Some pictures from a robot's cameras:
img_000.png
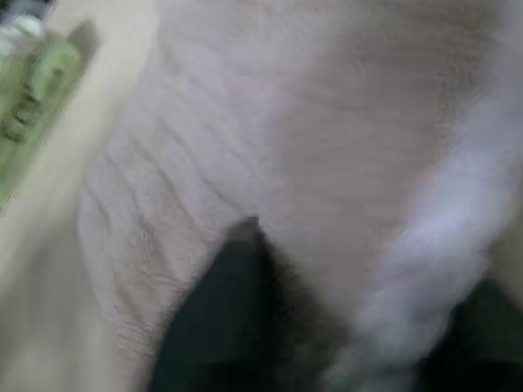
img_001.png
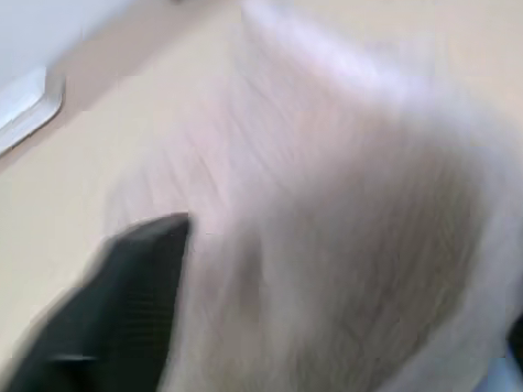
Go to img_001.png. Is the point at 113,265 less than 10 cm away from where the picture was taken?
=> Yep
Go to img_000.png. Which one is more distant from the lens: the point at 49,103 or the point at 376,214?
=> The point at 49,103
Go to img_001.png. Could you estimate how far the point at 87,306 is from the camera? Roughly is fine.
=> About 7 cm
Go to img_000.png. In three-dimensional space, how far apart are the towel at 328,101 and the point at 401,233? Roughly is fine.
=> About 3 cm
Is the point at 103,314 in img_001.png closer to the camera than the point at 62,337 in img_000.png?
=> Yep
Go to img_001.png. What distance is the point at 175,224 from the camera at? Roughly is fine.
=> About 10 cm
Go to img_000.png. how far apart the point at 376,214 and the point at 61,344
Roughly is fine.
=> About 19 cm
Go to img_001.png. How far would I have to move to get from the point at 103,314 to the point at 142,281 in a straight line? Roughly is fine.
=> About 1 cm
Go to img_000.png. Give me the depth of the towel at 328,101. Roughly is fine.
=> About 7 cm
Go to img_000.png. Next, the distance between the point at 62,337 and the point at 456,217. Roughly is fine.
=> About 20 cm
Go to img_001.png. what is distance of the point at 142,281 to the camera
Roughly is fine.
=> About 7 cm
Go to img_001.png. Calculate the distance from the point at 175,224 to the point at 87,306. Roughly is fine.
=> About 3 cm
